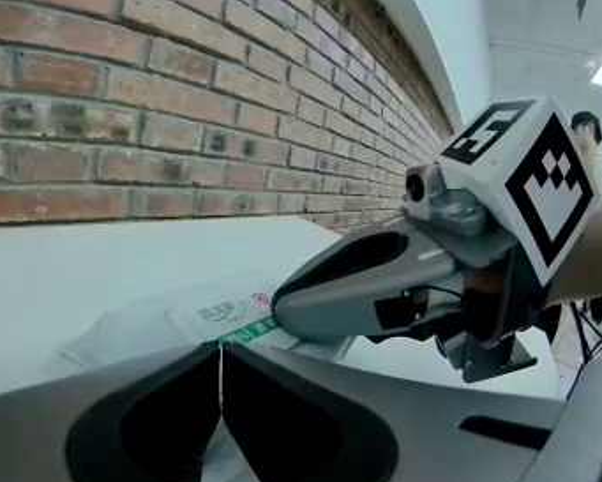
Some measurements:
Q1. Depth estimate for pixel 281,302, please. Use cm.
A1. ~16.4 cm.

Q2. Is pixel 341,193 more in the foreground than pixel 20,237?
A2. No.

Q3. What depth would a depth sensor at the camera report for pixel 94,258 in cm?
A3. ~25.4 cm.

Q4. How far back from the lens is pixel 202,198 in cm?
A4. ~47.6 cm.

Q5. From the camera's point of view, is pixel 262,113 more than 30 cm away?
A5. Yes.

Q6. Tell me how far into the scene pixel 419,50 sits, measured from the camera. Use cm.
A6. ~94.2 cm.

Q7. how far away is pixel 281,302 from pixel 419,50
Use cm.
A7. ~122.4 cm.

